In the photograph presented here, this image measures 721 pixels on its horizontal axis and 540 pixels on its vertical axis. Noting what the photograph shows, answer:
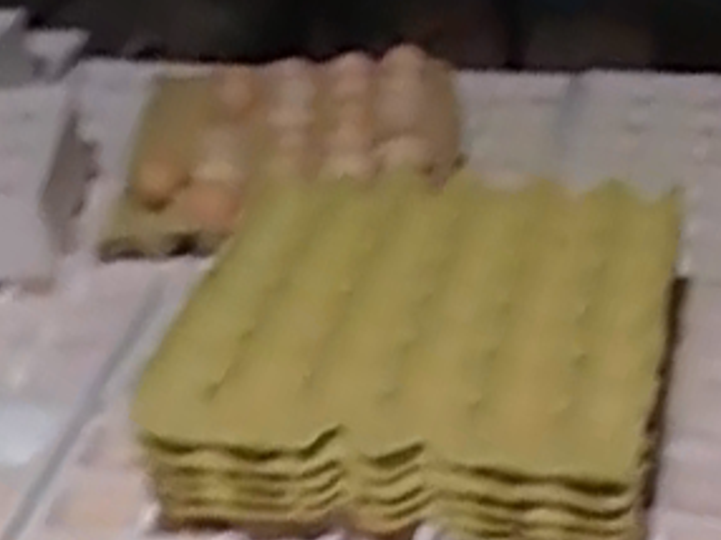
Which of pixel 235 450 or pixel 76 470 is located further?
pixel 76 470

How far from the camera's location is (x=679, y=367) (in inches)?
37.56

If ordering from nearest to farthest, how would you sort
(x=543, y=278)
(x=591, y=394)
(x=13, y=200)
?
(x=591, y=394), (x=543, y=278), (x=13, y=200)

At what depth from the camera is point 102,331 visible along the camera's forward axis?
3.399ft

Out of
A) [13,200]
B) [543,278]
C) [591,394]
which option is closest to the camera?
[591,394]

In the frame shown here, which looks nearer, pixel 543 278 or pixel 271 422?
pixel 271 422

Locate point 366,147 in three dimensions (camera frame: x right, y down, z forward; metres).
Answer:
(0.005, -0.092, 1.130)

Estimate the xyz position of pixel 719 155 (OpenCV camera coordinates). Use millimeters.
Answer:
(294, -94, 1214)

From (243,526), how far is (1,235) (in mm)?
358

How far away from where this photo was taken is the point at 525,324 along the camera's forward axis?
870 millimetres

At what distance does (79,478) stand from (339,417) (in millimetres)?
186

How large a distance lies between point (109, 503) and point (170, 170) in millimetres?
338

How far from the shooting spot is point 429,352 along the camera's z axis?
2.719 ft

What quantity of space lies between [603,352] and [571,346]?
0.019 metres

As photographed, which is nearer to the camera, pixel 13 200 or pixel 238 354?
pixel 238 354

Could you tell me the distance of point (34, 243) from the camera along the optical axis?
1.126 metres

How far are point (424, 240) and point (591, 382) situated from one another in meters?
0.187

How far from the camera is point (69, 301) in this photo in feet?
3.524

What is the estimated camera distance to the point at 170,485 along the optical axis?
2.783ft

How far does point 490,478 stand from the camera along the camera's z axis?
79.8cm

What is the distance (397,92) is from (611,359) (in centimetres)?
50.0

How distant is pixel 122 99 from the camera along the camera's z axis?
4.292 feet

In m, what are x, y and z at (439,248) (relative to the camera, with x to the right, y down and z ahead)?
(0.050, -0.013, 0.942)
